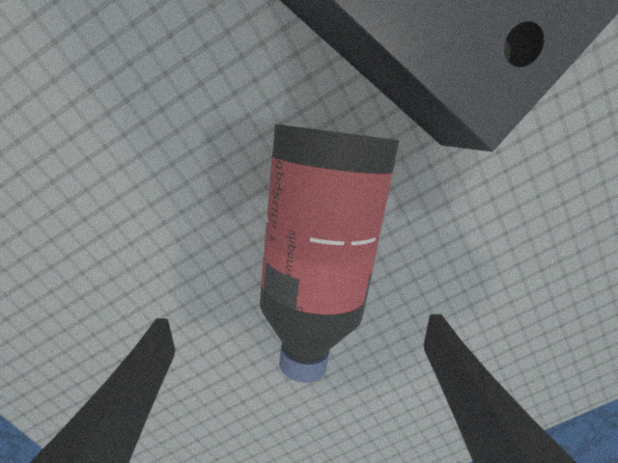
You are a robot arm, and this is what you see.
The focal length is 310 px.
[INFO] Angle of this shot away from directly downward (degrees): 19
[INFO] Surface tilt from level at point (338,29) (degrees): 90
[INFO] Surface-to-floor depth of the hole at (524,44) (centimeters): 2.1
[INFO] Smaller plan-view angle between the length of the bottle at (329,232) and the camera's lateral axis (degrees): 83
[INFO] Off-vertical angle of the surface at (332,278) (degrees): 82
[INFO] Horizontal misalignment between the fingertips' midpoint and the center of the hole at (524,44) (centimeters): 13.8
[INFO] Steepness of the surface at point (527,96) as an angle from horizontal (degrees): 0
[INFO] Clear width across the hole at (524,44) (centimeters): 1.6
